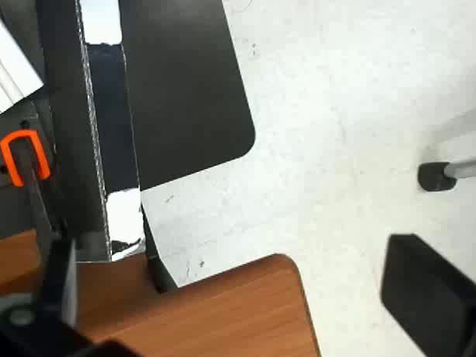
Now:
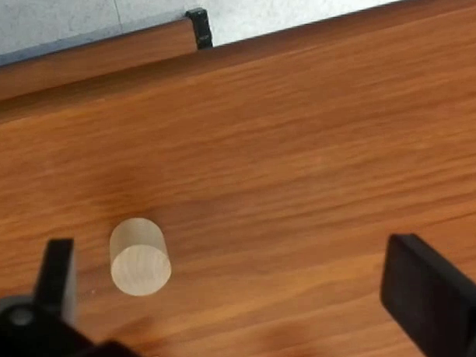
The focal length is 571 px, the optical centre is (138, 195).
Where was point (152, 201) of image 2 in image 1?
out of view
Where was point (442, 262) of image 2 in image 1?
on the gripper
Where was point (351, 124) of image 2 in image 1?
[200, 354]
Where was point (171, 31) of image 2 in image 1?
hidden
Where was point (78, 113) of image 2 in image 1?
out of view
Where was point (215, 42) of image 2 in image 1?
hidden
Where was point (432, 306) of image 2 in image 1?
on the gripper
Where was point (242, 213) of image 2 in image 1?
out of view
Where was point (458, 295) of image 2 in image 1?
on the gripper
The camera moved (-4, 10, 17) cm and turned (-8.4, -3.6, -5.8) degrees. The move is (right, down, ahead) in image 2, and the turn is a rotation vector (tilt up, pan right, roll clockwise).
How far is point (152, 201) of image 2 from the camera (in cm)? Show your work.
Same point in image 1: out of view, so can't triangulate
Depth by eye ≈ 29.5 cm
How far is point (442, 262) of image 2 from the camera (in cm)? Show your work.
Same point in image 1: it moves with the camera, so can't triangulate
Depth by eye ≈ 14.0 cm
